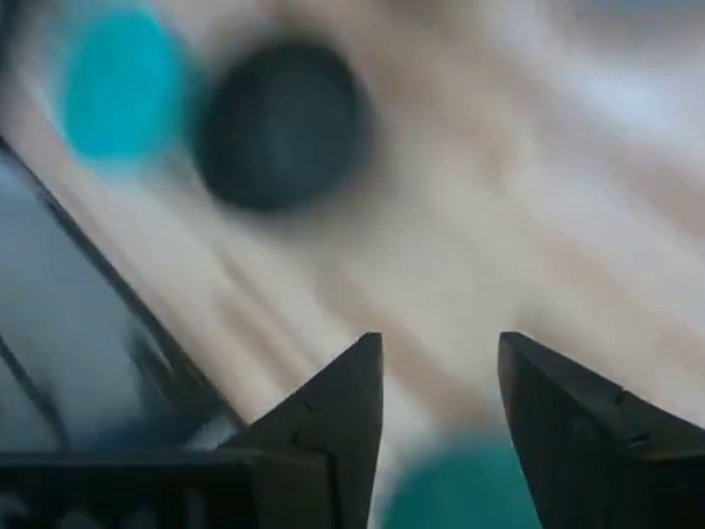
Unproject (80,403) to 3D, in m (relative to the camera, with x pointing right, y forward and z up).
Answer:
(-0.313, 0.576, -0.161)

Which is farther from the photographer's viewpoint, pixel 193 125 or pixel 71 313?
pixel 71 313

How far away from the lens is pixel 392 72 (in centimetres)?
36.6

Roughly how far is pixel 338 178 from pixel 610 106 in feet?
0.67

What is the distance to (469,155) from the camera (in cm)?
34.4

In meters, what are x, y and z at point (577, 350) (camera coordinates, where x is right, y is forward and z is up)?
(0.159, 0.321, -0.060)

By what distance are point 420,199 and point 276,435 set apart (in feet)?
1.04

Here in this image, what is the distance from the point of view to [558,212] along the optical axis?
0.32m

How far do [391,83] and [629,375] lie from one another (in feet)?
0.90

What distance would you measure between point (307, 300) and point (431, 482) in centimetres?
18.2

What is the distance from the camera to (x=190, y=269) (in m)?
0.48

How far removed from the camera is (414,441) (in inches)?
15.20

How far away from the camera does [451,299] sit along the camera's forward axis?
0.36 metres

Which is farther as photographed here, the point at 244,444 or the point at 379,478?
the point at 379,478

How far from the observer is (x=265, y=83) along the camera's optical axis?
0.41 m

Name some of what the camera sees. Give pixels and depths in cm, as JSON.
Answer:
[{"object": "teal-green bowl", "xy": [460, 485], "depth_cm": 36.9}]

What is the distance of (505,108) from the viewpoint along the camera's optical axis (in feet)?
1.08

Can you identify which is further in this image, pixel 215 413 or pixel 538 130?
pixel 215 413
